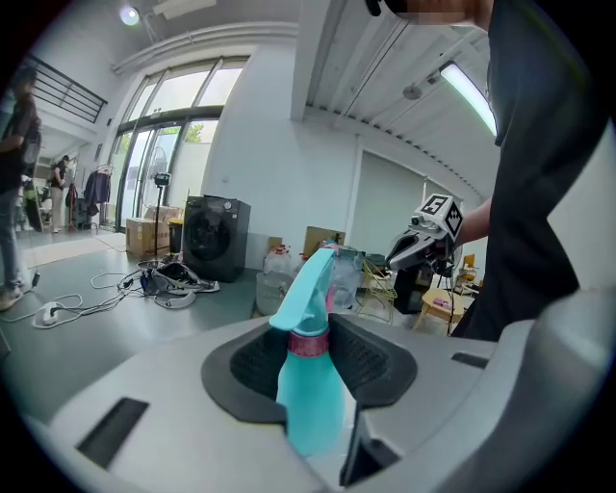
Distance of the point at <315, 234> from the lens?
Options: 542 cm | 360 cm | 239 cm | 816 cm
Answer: 239 cm
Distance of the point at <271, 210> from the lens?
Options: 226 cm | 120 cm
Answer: 226 cm
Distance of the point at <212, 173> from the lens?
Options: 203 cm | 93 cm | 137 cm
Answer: 203 cm
